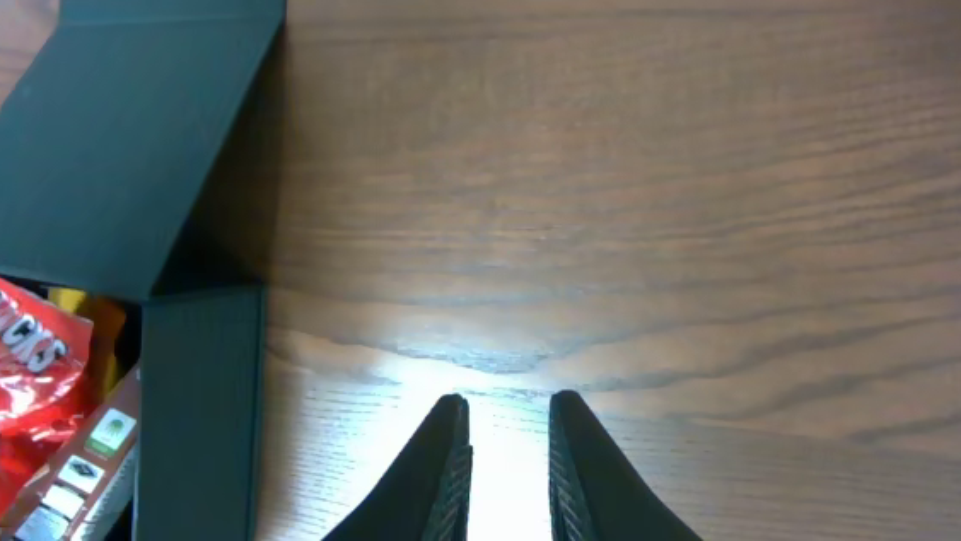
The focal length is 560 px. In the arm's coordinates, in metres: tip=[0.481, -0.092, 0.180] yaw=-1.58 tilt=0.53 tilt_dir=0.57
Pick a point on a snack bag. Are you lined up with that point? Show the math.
Snack bag: pixel (26, 405)
Going straight down, the gripper lands at: (620, 306)
Gap right in the image ≈ -0.314 m
Gap up in the image ≈ -0.062 m
Image right, in the arm's axes = (cos(yaw), sin(yaw)) = (cos(-1.58), sin(-1.58)) = (-0.009, -1.000)
Image up, in the arm's axes = (-sin(yaw), cos(yaw)) = (1.000, -0.009)
Move = gap right · image right + gap up · image up = -0.314 · (-0.009, -1.000) + (-0.062) · (1.000, -0.009) = (-0.059, 0.315) m
Target = tip + move = (0.481, -0.092) + (-0.059, 0.315) = (0.422, 0.223) m
Length of the move = √((-0.059)² + 0.315²) = 0.320 m
Lined up (within 0.02 m)? 0.320 ≥ 0.02, so no
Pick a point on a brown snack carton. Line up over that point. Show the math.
Brown snack carton: pixel (75, 495)
Going straight down, the gripper lands at: (620, 306)
Gap right in the image ≈ -0.246 m
Gap up in the image ≈ -0.092 m
Image right, in the arm's axes = (cos(yaw), sin(yaw)) = (cos(-1.58), sin(-1.58)) = (-0.009, -1.000)
Image up, in the arm's axes = (-sin(yaw), cos(yaw)) = (1.000, -0.009)
Move = gap right · image right + gap up · image up = -0.246 · (-0.009, -1.000) + (-0.092) · (1.000, -0.009) = (-0.090, 0.247) m
Target = tip + move = (0.481, -0.092) + (-0.090, 0.247) = (0.391, 0.155) m
Length of the move = √((-0.090)² + 0.247²) = 0.263 m
Lined up to begin with (within 0.02 m)? 0.263 ≥ 0.02, so no
